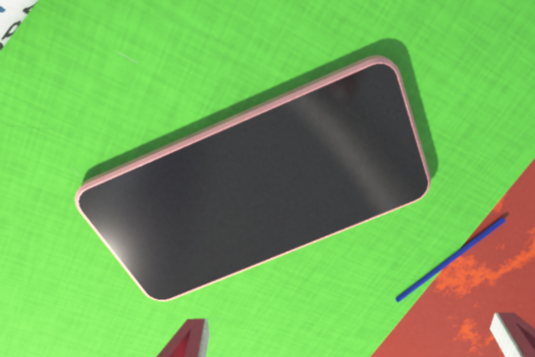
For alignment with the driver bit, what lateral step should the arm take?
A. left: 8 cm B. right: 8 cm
B
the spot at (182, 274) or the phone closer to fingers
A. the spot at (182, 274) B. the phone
B
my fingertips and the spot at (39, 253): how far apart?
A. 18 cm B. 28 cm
A
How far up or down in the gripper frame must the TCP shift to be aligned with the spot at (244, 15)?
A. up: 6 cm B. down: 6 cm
A
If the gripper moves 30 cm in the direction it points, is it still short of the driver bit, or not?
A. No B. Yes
A
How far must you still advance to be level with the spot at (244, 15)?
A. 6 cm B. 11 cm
B
